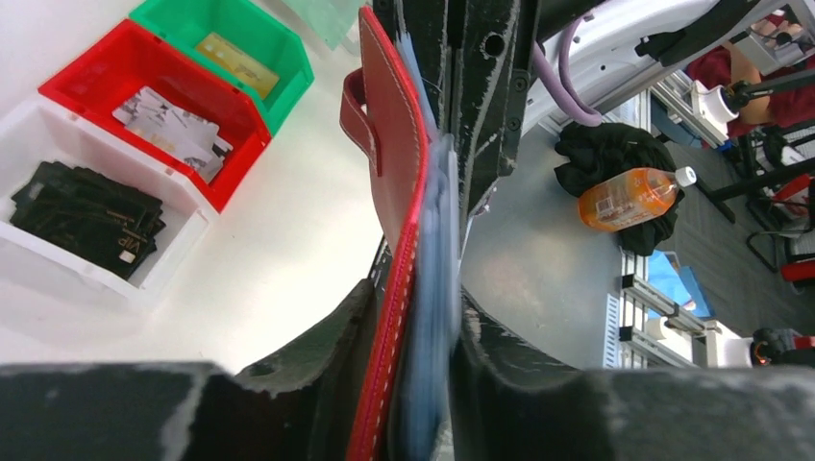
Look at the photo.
Would a gripper starting at the left edge of the image have less or more risk of hitting the white bin at (46, 134) than one at the right edge?
more
If you counted objects on each side of the photo's vertical midline, which side's count, left or right, would leave out the white bin at (46, 134)?
right
